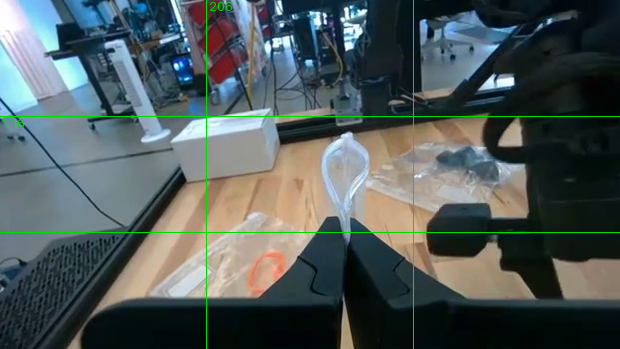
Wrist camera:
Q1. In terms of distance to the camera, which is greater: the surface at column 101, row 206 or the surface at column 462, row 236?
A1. The surface at column 101, row 206

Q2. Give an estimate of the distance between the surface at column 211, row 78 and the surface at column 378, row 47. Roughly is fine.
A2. 11 feet

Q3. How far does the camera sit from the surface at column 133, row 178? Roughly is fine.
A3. 8 feet

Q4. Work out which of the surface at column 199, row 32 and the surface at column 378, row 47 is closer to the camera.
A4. The surface at column 378, row 47

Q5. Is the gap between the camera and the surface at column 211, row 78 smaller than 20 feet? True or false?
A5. True

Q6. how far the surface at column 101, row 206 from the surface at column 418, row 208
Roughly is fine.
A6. 8 feet

